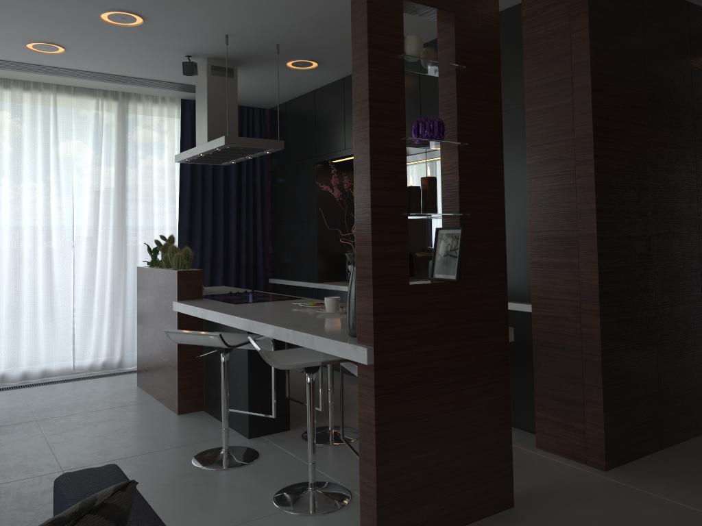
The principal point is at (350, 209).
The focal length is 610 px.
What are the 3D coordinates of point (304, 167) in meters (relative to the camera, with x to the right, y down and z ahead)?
(-0.45, -0.40, 5.76)

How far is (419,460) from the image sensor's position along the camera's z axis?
2.31m

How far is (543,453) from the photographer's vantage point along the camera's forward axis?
127 inches

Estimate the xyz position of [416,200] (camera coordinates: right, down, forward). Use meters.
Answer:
(0.26, -0.03, 2.40)

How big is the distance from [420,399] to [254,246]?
422 centimetres

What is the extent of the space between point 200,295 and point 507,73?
2.50 meters

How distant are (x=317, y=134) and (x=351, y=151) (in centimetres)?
59

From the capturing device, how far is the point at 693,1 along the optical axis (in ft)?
12.0

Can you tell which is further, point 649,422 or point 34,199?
point 34,199

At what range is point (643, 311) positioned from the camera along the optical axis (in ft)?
10.5

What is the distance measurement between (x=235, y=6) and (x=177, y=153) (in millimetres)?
2638

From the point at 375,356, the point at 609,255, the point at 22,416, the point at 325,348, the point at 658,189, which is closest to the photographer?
the point at 375,356

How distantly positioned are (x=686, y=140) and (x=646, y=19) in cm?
75

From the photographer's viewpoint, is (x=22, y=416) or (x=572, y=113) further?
(x=22, y=416)

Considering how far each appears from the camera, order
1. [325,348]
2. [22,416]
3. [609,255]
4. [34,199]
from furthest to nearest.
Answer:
[34,199], [22,416], [609,255], [325,348]

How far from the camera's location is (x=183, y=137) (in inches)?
233

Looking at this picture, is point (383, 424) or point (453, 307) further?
point (453, 307)

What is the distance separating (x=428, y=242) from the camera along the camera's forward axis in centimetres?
528

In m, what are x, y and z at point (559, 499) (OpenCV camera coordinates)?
(0.91, 1.28, 2.66)

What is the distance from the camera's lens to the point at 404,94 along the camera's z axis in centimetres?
237

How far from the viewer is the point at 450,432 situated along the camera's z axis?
2.41 meters

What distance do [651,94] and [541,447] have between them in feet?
6.67

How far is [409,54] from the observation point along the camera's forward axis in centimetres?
238
